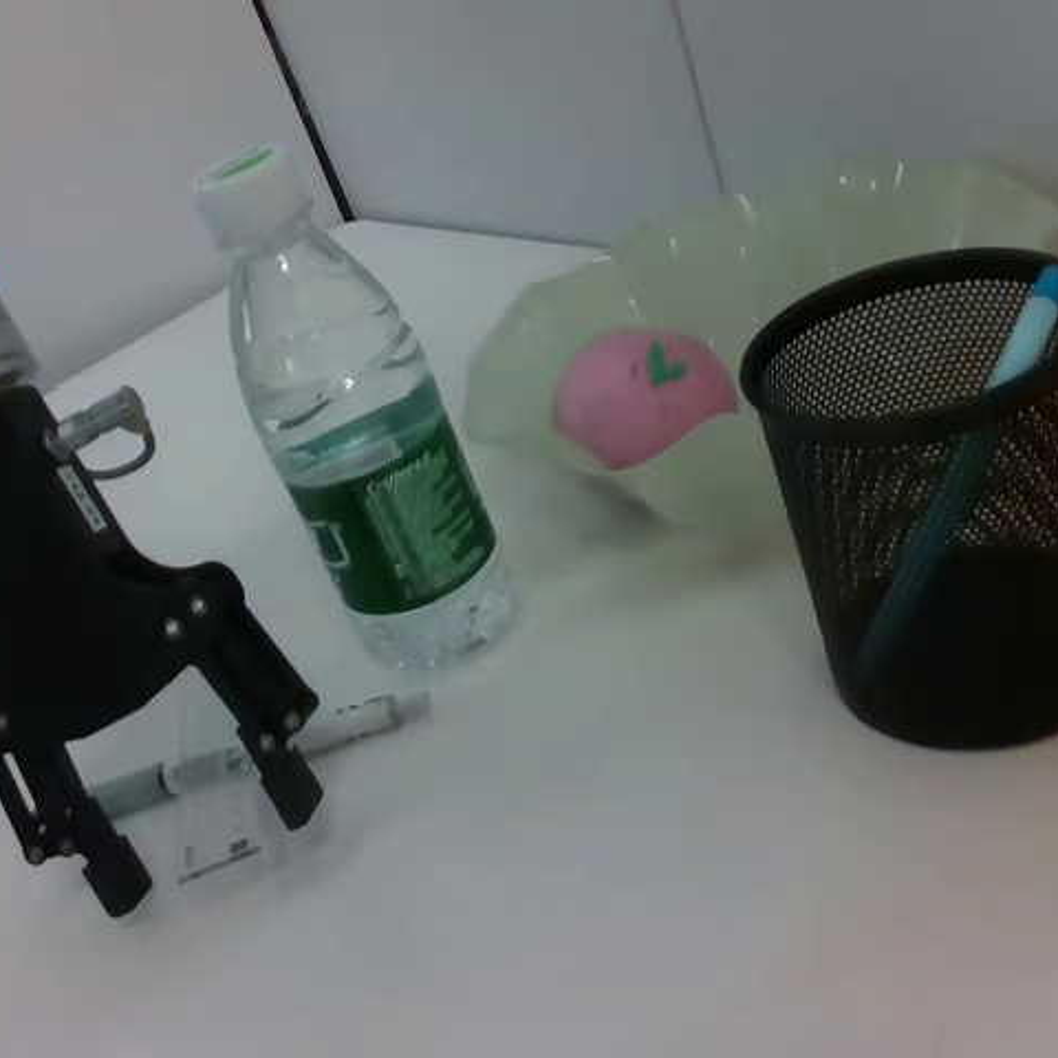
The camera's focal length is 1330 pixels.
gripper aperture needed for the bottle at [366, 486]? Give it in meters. 0.059 meters
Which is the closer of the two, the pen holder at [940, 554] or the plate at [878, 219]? The pen holder
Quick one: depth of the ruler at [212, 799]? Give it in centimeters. 45.0 centimeters
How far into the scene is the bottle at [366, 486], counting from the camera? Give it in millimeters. 422 millimeters
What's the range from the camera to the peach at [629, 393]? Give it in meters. 0.474 meters
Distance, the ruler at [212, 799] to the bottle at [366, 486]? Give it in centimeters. 12.1 centimeters
